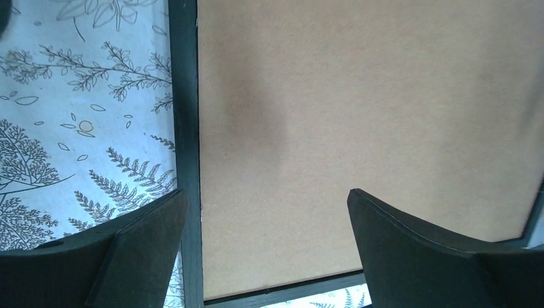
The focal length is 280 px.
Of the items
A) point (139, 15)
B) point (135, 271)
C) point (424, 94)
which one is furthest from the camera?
point (424, 94)

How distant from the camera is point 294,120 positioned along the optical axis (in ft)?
0.681

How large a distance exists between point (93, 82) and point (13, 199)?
92mm

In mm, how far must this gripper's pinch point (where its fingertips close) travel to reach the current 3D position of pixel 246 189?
68

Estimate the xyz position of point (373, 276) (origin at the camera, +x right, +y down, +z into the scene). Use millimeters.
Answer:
(42, 50, 115)

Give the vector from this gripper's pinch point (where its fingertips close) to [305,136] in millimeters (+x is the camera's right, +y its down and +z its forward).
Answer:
(27, -35, 66)

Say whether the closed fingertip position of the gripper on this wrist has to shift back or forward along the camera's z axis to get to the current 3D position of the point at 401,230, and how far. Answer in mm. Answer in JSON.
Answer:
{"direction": "back", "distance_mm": 60}

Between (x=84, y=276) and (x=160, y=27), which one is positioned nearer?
(x=84, y=276)

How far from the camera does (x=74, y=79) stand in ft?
0.542

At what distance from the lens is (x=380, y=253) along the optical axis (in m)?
0.107

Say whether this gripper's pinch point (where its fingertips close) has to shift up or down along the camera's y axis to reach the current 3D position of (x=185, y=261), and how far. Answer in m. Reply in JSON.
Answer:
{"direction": "down", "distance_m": 0.062}

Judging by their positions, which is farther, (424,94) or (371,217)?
(424,94)

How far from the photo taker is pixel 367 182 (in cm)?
24.9

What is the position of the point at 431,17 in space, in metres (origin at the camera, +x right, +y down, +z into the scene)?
(0.128, -0.113, 0.221)

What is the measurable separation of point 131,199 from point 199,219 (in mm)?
50

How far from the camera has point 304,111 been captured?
208 mm

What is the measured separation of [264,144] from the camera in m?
0.207

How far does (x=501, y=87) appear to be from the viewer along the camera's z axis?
0.266m

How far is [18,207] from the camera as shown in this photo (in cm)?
17.7

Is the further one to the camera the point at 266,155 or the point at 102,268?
the point at 266,155

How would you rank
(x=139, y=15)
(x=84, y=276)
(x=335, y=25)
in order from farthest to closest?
(x=335, y=25)
(x=139, y=15)
(x=84, y=276)

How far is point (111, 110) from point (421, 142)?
254 mm

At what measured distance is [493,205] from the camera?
321 millimetres

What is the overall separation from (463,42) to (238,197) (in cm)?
23.5

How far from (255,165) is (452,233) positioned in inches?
5.66

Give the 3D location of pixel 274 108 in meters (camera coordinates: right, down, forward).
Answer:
(0.001, -0.035, 0.201)

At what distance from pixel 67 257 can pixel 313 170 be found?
18.4 centimetres
